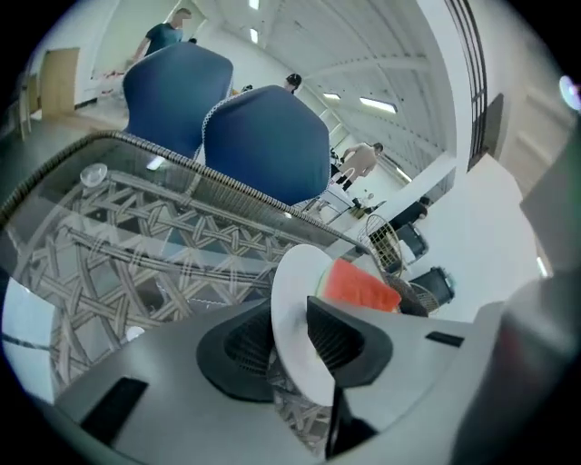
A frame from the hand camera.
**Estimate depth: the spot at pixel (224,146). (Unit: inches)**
13.1 in

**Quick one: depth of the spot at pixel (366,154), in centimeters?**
196.2 cm

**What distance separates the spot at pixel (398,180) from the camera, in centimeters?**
442.3 cm

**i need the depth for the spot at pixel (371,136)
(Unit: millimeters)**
4218 mm

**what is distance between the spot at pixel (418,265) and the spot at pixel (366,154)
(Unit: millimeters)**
2227 mm

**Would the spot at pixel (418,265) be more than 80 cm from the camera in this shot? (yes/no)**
Yes

